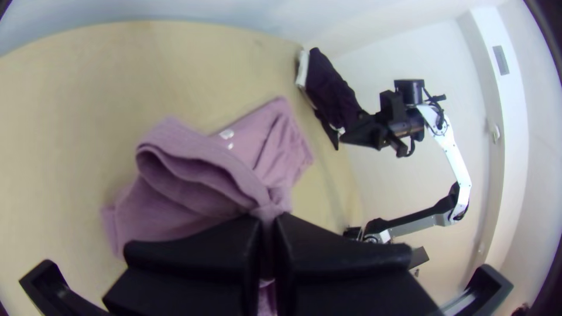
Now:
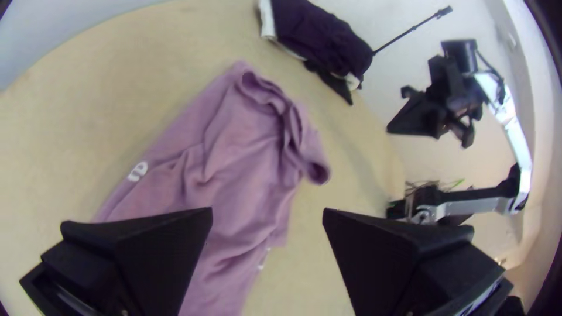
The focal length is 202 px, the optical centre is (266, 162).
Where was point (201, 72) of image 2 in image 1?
[259, 95]
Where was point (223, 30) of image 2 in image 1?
[274, 70]
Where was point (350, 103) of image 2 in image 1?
[337, 149]
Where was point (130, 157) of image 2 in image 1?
[217, 127]
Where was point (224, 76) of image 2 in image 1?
[271, 103]
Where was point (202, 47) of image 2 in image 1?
[262, 78]
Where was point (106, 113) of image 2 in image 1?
[207, 93]
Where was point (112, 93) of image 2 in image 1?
[211, 83]
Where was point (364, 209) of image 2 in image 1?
[328, 222]
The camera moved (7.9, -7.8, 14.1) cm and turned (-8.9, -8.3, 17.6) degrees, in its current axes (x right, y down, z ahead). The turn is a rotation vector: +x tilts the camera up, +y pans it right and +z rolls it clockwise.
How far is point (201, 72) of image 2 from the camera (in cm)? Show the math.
In image 1: (259, 95)
Lens distortion: too large to triangulate
Estimated depth ≈ 24.1 cm
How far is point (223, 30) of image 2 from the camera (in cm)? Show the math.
In image 1: (274, 70)
Lens distortion: too large to triangulate
Estimated depth ≈ 29.1 cm
